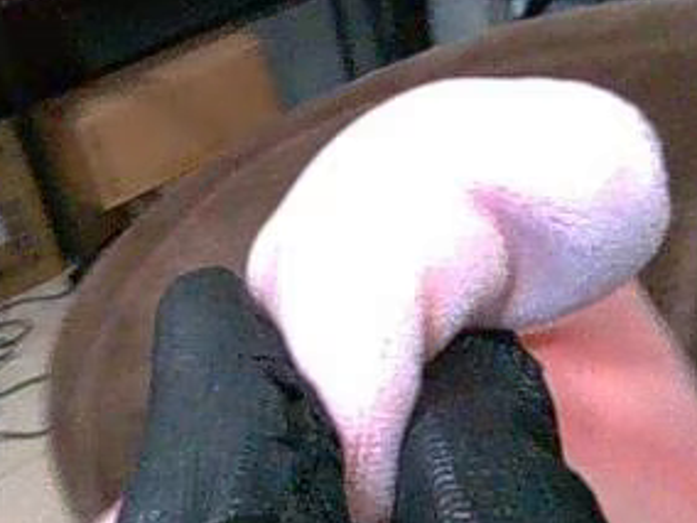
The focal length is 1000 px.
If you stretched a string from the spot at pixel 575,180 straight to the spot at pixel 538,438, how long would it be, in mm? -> roughly 22 mm
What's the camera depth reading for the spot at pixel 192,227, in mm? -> I'd say 742 mm.
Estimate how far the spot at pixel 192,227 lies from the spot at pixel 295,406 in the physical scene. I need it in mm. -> Somewhere around 683 mm.
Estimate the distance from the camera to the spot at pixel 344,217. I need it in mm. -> Looks like 78 mm.
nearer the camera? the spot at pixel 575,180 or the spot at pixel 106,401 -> The spot at pixel 575,180 is in front.
